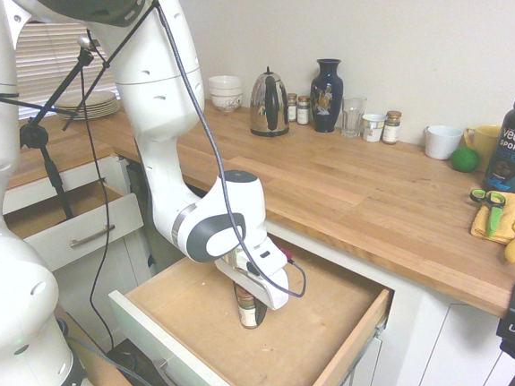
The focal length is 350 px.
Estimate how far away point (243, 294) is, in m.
0.763
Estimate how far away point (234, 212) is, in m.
0.576
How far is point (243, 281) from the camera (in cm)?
71.7
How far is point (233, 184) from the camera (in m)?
0.582
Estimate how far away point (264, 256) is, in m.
0.643
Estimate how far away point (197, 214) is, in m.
0.559
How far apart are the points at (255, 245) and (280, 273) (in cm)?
7.0
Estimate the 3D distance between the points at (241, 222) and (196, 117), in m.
0.189
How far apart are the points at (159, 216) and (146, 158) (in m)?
0.106
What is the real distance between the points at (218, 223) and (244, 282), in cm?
21.0
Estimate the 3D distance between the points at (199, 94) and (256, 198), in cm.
21.5
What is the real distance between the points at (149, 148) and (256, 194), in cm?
19.0
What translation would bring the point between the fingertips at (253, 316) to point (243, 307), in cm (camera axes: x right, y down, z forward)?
-2.4, -2.1, -0.3
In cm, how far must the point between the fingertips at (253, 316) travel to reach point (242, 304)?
3.8
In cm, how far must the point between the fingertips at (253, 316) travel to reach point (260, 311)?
5.9
